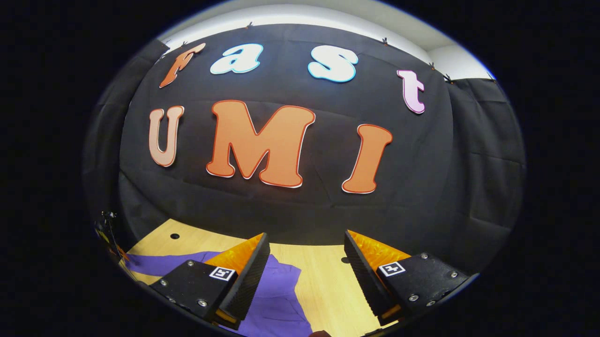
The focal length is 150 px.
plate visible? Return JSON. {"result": false}
Can you tell if the wooden table near (x=323, y=285) is more than 8 in away from the camera? Return JSON. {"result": true}
Estimate depth: the surface at (x=386, y=243). In inches, please. Return JSON. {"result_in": 27.5}
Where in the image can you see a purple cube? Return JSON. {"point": null}
what is distance of the black cloth wall near (x=281, y=210) to the camera
In inches, please. Return JSON. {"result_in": 22.4}
